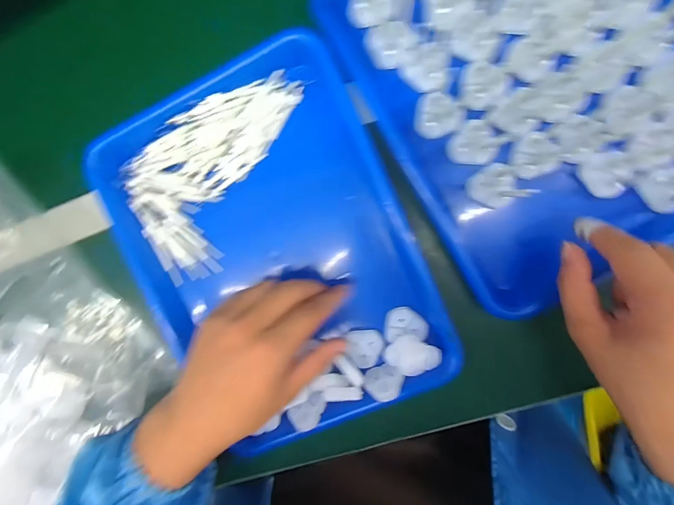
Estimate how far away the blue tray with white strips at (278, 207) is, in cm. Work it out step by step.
Endpoints: (195, 82), (353, 418)
Physical size: about 35.4 cm
Size in the image = sqrt((353 - 195)^2 + (418 - 82)^2) = 371 px
Focal length: about 330 px
Distance = focal length * physical size / size in the image = 330 * 35.4 / 371 = 31.5 cm
